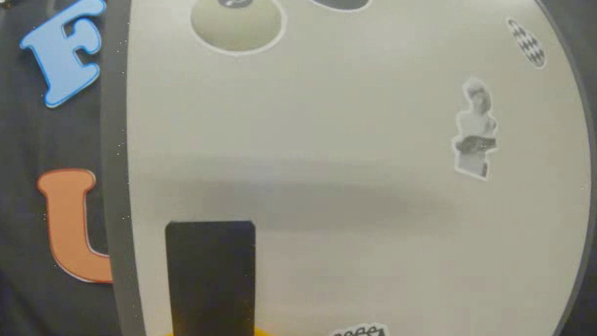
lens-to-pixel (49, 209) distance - 65.4cm
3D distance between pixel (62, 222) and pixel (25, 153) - 26.4cm
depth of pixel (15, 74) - 62.7cm
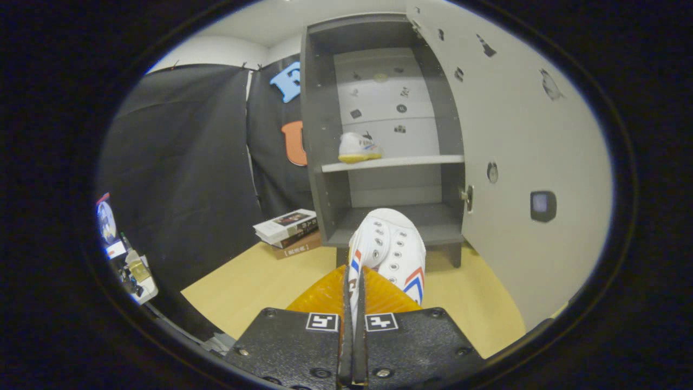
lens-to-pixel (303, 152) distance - 89.4cm
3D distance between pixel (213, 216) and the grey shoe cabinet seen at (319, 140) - 81.4cm
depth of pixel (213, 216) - 73.9cm
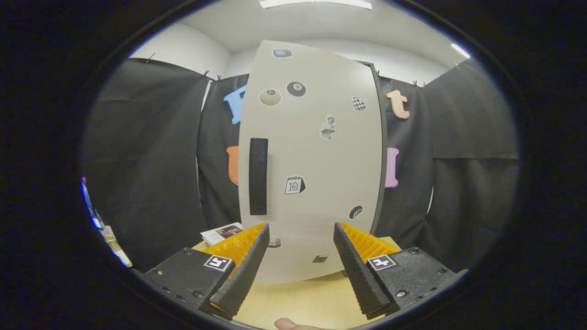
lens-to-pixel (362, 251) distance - 8.6cm
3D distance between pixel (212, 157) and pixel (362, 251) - 112.3cm
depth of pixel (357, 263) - 7.2cm
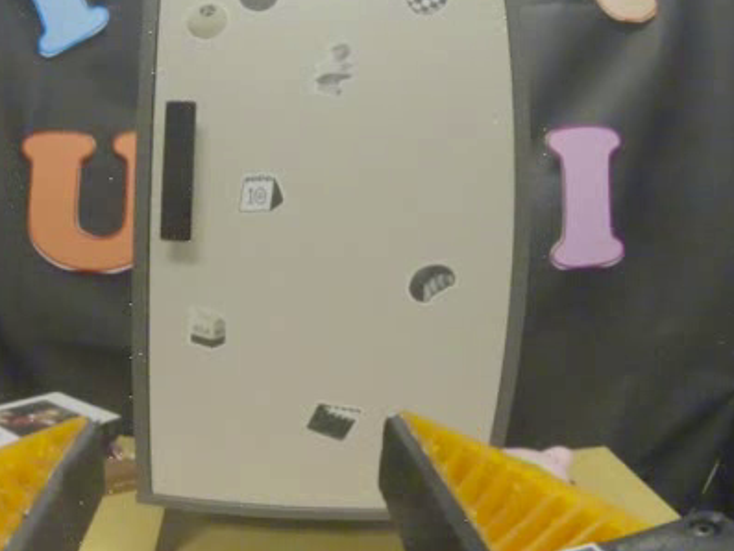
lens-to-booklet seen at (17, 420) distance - 79.4cm
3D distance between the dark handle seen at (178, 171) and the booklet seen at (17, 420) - 60.3cm
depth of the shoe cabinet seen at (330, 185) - 52.3cm
